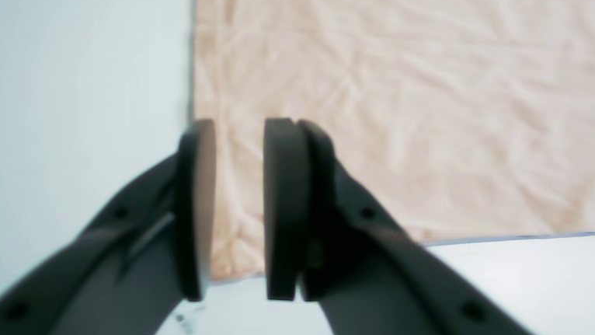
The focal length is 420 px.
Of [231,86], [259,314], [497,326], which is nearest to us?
[497,326]

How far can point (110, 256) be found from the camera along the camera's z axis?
0.07 metres

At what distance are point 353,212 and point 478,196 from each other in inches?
8.61

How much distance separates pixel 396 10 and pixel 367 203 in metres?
0.30

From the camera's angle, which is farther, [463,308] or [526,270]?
[526,270]

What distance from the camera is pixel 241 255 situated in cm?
24.6

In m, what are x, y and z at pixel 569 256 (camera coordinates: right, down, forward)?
(0.159, 0.053, 0.265)

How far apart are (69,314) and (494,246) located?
0.26 metres

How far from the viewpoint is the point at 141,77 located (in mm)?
305

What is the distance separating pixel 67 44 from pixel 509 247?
1.124ft

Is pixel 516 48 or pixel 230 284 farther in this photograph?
pixel 516 48

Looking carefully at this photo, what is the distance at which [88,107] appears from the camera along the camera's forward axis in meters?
0.29

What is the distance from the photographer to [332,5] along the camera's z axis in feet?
1.14

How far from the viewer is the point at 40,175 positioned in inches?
10.44

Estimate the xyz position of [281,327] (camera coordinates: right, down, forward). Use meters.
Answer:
(-0.009, 0.089, 0.234)

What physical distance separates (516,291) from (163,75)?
26.8cm

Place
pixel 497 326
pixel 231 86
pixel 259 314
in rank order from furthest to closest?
pixel 231 86 > pixel 259 314 > pixel 497 326

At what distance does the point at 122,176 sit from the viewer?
0.880 feet

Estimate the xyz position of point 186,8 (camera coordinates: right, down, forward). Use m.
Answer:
(-0.092, -0.130, 0.339)

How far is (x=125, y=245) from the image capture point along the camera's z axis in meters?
0.07

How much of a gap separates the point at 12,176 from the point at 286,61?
0.21m

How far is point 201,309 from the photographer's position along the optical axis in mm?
235

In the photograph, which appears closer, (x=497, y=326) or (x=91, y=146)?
(x=497, y=326)
